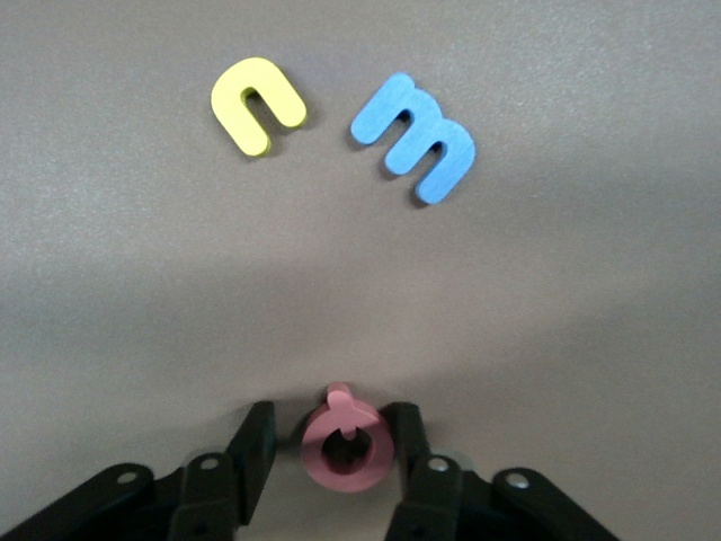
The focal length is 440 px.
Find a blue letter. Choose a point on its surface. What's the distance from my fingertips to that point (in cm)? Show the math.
Where the fingertips would meet: at (336, 440), depth ≈ 16.4 cm
Blue letter: at (399, 96), depth ≈ 12.8 cm
Forward = object depth - fingertip depth = 12.8 - 16.4 = -3.6 cm
Right of the fingertips ≈ 2.1 cm
Down from the fingertips ≈ -11.5 cm
Distance = √(forward² + right² + down²) = √((-3.6)² + 2.1² + (-11.5)²) = 12.2 cm
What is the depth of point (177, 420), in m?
0.152
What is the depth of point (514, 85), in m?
0.136
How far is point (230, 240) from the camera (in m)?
0.142
